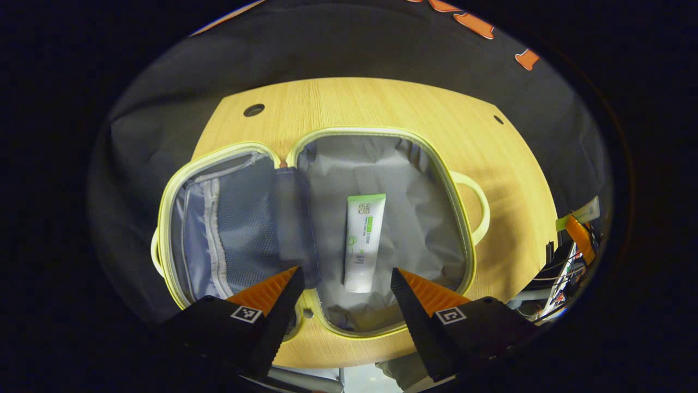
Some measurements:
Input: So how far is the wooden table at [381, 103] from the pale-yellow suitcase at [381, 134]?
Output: 8.4 inches
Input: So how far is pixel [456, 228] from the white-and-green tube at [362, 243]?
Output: 5.6 inches
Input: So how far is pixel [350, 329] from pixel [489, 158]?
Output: 21.5 inches
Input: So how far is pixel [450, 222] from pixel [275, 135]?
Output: 15.0 inches
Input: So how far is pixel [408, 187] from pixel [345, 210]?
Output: 4.8 inches
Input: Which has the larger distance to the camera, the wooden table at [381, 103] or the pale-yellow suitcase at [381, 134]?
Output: the wooden table
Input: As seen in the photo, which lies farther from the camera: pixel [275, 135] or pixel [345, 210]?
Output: pixel [275, 135]
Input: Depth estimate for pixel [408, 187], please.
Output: 11.5 inches
